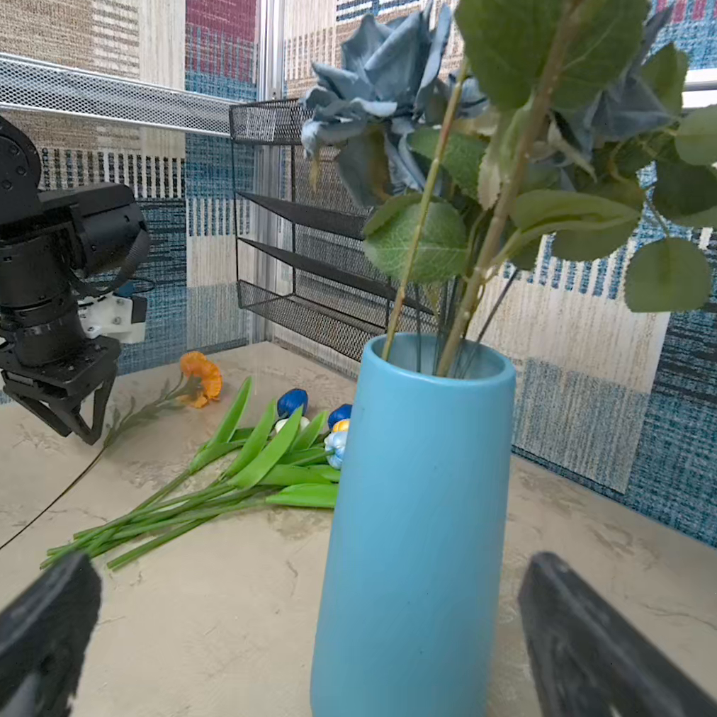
Measure the gap from the fingertips to the blue vase. (Unit: inches)
Answer: 5.1 inches
